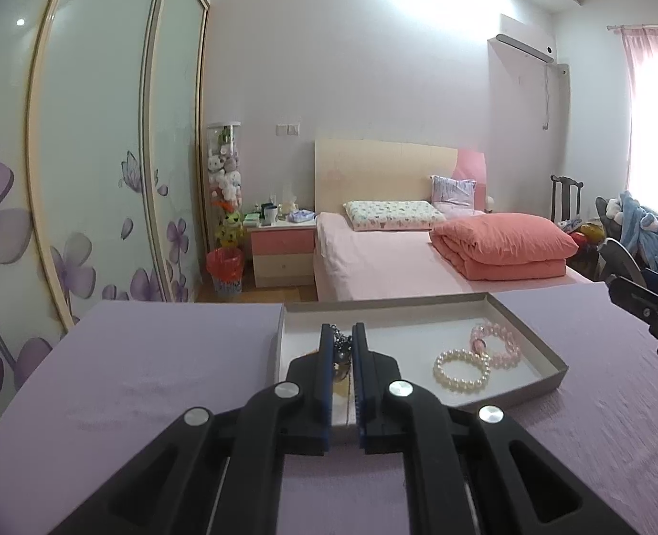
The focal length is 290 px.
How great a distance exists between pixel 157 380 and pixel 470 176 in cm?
251.5

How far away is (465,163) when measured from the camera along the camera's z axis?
2.159m

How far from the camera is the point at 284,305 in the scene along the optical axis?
40.0 cm

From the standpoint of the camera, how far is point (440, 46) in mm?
1813

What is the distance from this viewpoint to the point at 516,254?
44.66 inches

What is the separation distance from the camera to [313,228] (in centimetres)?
193.3

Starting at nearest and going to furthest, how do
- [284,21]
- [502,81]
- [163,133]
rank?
[163,133]
[284,21]
[502,81]

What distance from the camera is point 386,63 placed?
6.108 ft

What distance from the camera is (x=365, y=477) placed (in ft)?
0.646

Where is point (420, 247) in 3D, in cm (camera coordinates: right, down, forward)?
(50.9, -11.0, 158.3)

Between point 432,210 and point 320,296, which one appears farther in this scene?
point 432,210

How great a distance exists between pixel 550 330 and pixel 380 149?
6.488 ft

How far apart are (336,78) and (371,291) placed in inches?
66.53

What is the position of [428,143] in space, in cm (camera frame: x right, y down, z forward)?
(79.8, -101.1, 213.9)

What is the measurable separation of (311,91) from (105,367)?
7.127 ft

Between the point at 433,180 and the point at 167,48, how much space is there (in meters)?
2.097

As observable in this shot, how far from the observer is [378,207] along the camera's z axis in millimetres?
2009

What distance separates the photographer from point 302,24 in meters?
1.674

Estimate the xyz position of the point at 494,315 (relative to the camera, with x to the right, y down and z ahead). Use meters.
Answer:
(0.256, 0.075, 0.400)

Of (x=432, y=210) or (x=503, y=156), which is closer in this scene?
(x=432, y=210)

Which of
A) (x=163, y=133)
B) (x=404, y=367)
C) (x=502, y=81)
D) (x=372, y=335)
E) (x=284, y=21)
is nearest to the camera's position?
(x=404, y=367)

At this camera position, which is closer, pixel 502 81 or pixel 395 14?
pixel 395 14

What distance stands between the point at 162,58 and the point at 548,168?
3.458m
